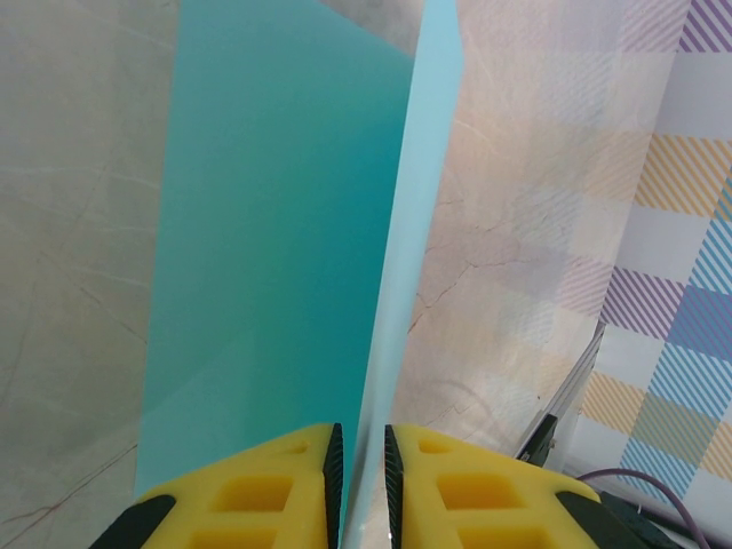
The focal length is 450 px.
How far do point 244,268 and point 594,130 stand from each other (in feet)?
0.936

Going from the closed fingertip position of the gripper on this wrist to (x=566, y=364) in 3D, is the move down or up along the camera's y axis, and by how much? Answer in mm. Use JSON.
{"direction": "down", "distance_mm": 62}

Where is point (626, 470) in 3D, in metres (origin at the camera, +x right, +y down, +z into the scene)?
(0.414, 0.302, 0.690)

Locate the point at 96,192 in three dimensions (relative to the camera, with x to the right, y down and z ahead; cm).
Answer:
(-4.5, -1.4, 7.6)

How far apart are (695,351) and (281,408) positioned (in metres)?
0.645

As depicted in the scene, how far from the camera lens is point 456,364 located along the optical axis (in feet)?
0.760

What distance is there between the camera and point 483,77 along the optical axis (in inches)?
6.46

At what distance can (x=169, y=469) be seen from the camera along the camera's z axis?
106mm

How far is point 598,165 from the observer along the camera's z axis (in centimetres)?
33.5

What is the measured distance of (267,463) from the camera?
71 mm

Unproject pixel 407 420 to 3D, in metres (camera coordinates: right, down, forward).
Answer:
(0.022, 0.066, 0.205)

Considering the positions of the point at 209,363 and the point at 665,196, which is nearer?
the point at 209,363

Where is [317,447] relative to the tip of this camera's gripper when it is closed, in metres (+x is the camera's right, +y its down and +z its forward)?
(-0.008, -0.006, -0.016)

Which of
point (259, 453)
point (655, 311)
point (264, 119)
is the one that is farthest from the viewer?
point (655, 311)

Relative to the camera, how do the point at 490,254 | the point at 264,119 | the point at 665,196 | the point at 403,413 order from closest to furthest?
the point at 264,119, the point at 403,413, the point at 490,254, the point at 665,196

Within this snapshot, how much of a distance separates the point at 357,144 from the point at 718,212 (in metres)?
0.570

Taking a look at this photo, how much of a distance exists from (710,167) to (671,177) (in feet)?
0.122

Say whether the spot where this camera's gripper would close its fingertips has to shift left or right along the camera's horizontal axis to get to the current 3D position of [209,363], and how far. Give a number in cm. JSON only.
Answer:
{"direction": "left", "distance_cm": 3.6}

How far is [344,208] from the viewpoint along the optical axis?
127 millimetres

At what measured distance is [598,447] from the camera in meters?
0.715

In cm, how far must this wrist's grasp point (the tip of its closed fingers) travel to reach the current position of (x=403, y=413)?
11.1

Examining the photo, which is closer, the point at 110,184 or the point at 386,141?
the point at 110,184

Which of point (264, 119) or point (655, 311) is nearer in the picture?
point (264, 119)

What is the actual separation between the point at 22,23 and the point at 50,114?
0.012 meters

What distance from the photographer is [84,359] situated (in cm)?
8.3

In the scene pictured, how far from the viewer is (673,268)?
56.1cm

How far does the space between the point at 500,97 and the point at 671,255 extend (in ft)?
1.662
